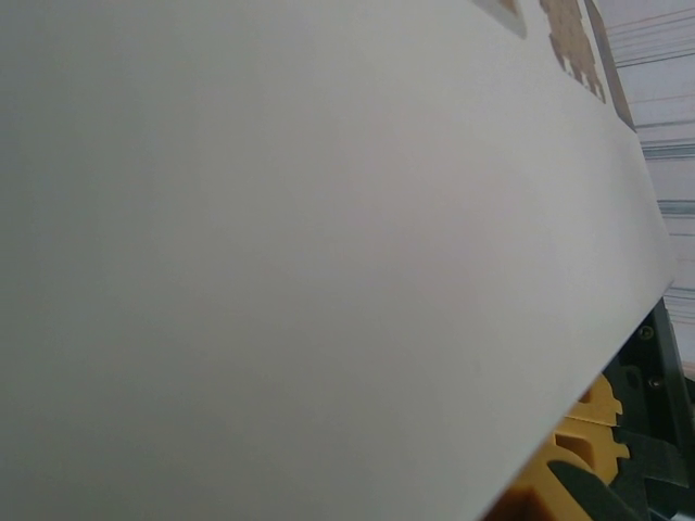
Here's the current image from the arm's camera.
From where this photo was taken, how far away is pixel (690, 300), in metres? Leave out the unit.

0.546

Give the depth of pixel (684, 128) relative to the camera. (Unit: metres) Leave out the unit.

0.497

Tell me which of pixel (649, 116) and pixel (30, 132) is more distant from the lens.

pixel (649, 116)

